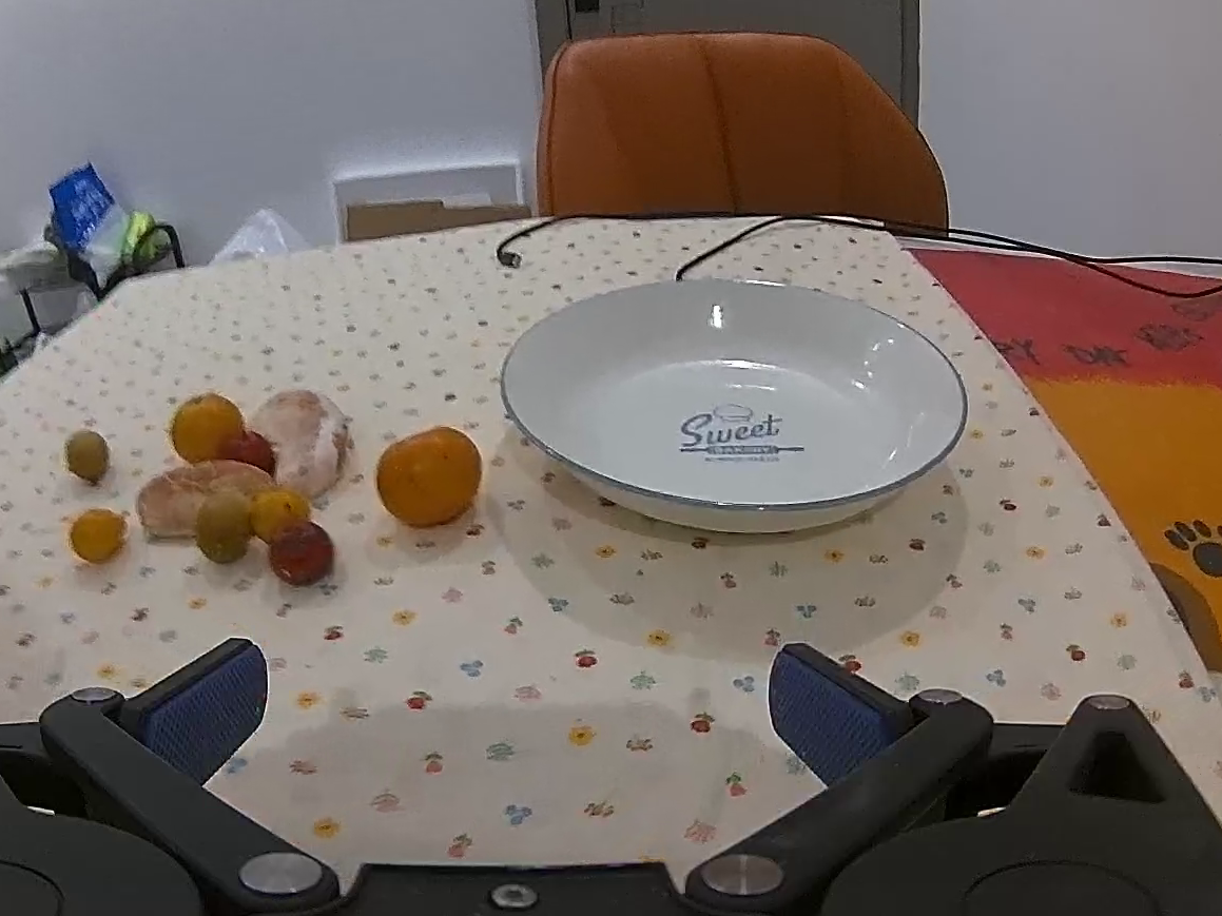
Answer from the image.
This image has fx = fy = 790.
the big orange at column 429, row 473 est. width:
4.3 centimetres.
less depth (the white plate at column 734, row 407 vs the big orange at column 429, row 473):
The big orange.
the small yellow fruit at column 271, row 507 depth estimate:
31.1 centimetres.
